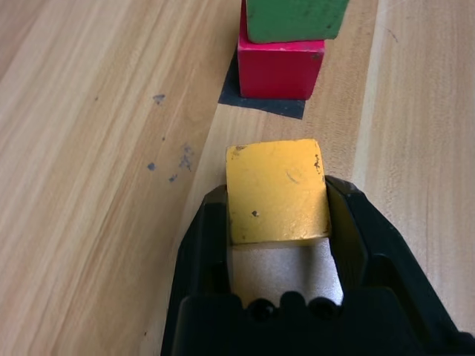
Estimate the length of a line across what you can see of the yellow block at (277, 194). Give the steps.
Real size ≈ 4.2 cm
Opposite edges: (273, 141), (281, 242)
Size in the image = √((281 − 273)² + (242 − 141)²) = 101 px
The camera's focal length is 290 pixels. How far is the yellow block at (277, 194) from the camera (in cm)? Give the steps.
Depth = focal length × real size ÷ size in the image = 290 × 4.2 ÷ 101 = 12.1 cm
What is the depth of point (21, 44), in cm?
18.4
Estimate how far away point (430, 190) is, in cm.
14.5
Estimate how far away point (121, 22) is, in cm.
18.7
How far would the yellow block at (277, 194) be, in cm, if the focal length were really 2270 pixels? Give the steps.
Depth = focal length × real size ÷ size in the image = 2270 × 4.2 ÷ 101 = 94.4 cm
